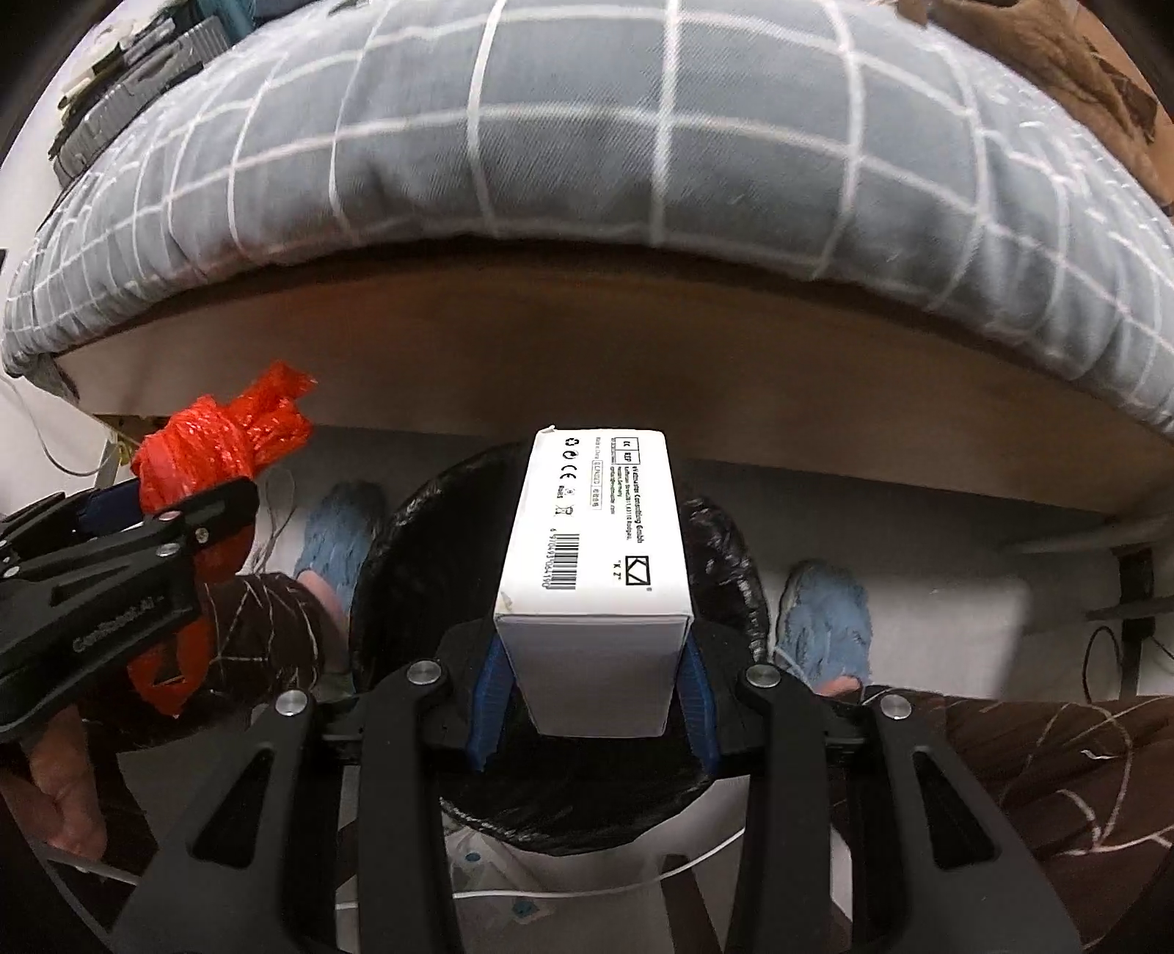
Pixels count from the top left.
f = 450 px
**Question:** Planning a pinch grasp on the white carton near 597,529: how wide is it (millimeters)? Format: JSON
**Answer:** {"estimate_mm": 39}

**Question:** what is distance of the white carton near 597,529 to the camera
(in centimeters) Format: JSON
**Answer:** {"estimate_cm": 10}

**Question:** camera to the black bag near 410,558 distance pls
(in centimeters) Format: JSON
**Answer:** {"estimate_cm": 31}

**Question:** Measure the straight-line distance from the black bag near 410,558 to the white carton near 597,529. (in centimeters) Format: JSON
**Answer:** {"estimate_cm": 26}

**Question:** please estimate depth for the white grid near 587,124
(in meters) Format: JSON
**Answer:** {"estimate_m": 0.09}

